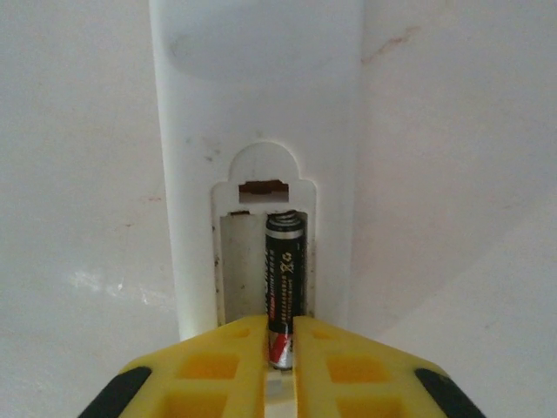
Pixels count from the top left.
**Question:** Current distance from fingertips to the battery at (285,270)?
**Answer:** 1.9 cm.

